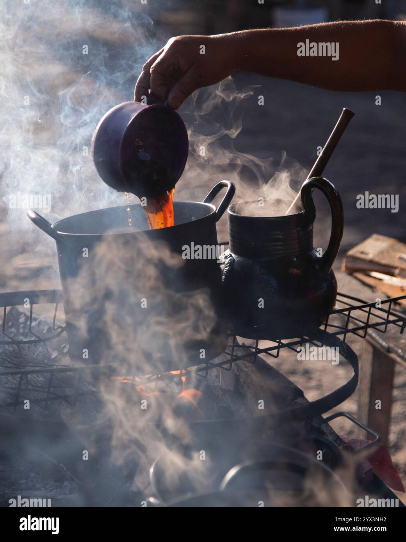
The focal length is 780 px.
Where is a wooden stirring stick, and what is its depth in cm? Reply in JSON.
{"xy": [327, 148], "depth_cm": 115.8}
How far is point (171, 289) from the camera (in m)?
1.072
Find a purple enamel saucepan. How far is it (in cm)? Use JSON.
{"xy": [140, 148], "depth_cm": 116.0}
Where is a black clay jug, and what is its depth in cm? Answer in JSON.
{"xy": [281, 269], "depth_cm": 112.5}
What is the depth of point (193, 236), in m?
1.085
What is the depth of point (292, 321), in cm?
112.9
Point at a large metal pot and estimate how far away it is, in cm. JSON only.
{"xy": [141, 286], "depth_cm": 105.7}
